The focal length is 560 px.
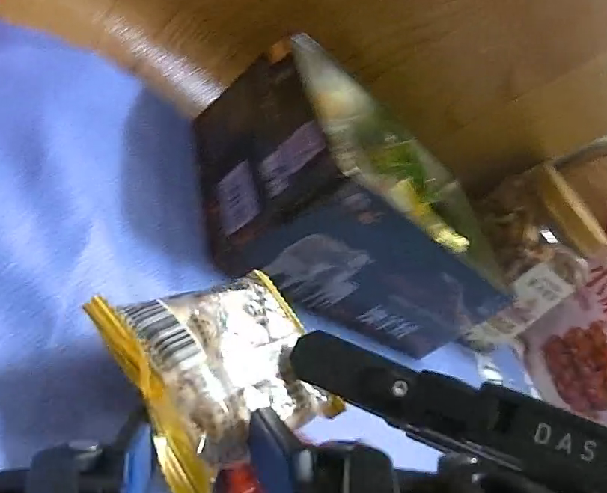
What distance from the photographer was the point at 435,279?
1.020ft

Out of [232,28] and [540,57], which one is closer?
[232,28]

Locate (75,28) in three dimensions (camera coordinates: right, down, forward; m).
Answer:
(-0.121, -0.124, 0.273)

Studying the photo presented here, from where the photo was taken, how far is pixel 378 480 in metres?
0.09

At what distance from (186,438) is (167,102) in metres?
0.22

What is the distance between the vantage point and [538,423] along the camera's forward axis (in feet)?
0.44

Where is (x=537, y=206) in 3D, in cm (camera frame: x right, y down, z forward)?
(19.1, -3.5, 42.5)

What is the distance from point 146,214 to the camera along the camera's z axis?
241 millimetres

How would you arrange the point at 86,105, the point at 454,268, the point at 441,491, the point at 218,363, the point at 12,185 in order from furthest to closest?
the point at 454,268, the point at 86,105, the point at 12,185, the point at 218,363, the point at 441,491

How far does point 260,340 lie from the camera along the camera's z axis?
0.17 metres

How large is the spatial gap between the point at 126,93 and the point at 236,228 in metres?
0.10

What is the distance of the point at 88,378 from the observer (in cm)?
16.6

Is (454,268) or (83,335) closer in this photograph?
(83,335)

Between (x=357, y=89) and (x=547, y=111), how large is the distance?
0.576 feet

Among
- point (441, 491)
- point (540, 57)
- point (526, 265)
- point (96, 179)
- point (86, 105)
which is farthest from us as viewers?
point (526, 265)

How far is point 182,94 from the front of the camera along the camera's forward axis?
0.33 meters

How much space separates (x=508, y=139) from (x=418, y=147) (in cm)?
9.4

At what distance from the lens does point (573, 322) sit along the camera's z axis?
0.54 metres

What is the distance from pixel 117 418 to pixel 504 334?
39.2 cm

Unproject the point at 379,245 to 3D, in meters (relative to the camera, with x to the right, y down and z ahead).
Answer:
(0.038, -0.001, 0.275)

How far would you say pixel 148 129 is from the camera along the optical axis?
277mm

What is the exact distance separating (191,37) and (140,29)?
3.4cm

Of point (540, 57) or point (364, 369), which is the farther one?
point (540, 57)
